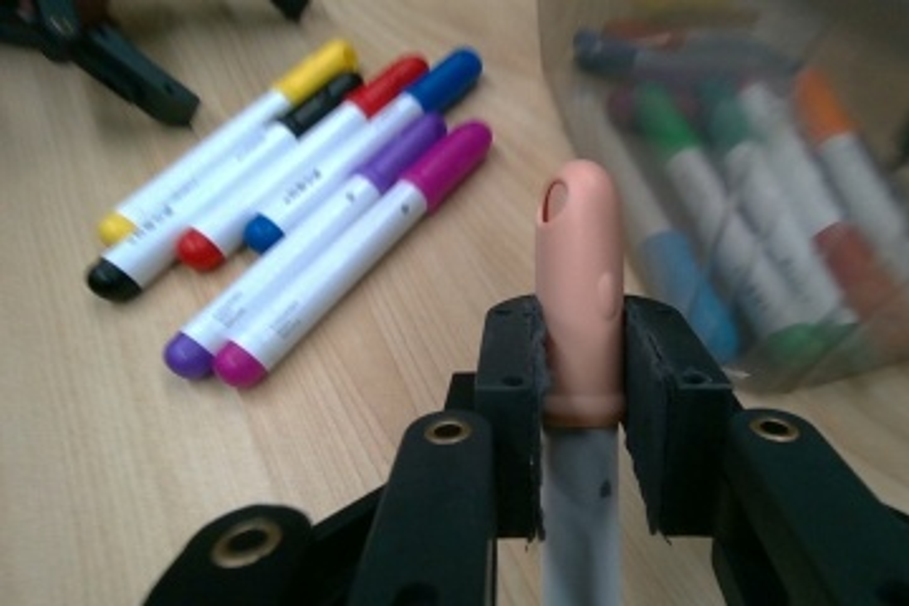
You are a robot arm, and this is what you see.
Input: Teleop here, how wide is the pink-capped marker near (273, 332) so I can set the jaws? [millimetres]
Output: about 14 millimetres
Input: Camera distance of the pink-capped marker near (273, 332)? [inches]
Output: about 6.6 inches
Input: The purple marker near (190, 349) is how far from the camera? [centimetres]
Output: about 16.4 centimetres
